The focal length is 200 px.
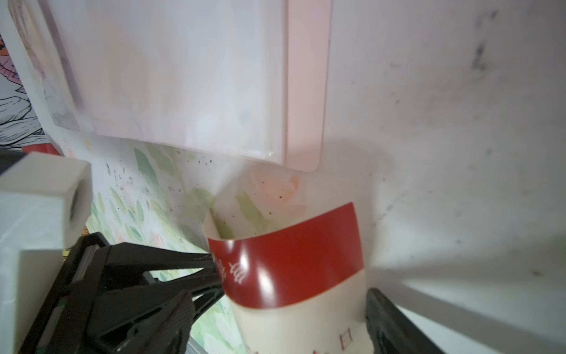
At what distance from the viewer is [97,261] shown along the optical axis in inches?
5.30

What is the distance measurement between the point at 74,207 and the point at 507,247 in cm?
17.7

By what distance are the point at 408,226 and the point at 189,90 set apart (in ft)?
0.419

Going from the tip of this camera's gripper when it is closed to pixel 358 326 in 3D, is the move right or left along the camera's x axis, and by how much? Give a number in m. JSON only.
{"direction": "right", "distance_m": 0.037}

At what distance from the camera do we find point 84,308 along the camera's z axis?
110 millimetres

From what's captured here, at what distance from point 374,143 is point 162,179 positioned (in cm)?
19.7

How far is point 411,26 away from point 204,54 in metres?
0.088

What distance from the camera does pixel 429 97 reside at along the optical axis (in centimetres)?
6.6

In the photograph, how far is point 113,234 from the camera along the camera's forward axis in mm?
425

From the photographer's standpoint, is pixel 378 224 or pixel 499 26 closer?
pixel 499 26

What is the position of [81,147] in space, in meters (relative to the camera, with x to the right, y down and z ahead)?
(-0.337, -0.060, 0.339)

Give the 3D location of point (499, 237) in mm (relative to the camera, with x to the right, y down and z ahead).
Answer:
(76, 17, 68)

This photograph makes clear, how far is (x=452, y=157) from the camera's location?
0.068 meters

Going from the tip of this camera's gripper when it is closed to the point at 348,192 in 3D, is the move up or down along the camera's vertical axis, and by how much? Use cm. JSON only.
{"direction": "up", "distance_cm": 4.7}

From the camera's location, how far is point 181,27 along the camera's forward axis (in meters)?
0.101

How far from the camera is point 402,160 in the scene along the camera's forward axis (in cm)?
7.6

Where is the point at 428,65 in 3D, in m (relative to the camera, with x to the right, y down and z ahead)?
(0.049, -0.036, 0.063)

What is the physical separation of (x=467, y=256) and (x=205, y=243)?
188 millimetres

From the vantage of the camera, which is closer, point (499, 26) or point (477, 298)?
point (499, 26)

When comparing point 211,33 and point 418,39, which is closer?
point 418,39

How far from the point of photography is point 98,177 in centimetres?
33.8

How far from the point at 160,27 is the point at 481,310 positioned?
19.6cm

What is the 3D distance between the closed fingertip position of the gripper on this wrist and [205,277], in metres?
0.072

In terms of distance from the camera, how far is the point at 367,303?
3.60 inches

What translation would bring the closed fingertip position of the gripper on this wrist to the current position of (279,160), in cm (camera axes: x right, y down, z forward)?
(0.1, -6.3, 0.9)

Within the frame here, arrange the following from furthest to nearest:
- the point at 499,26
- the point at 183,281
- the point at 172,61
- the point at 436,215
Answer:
the point at 183,281 > the point at 172,61 > the point at 436,215 > the point at 499,26

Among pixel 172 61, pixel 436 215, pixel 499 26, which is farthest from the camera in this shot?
pixel 172 61
